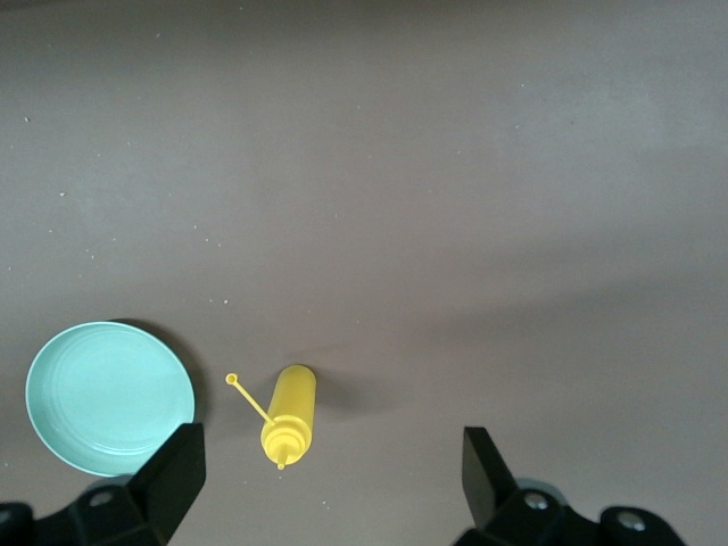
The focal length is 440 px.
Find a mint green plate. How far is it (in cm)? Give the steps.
Location: (109, 393)
Edges: (47, 446), (162, 343)
Size in the image = √((162 − 47)² + (446 − 343)²) = 154 px
Real size ≈ 19.3 cm
Distance = focal length × real size / size in the image = 440 × 19.3 / 154 = 55.1 cm
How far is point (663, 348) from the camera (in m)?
0.555
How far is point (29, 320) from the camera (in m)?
0.531
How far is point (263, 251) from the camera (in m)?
0.523
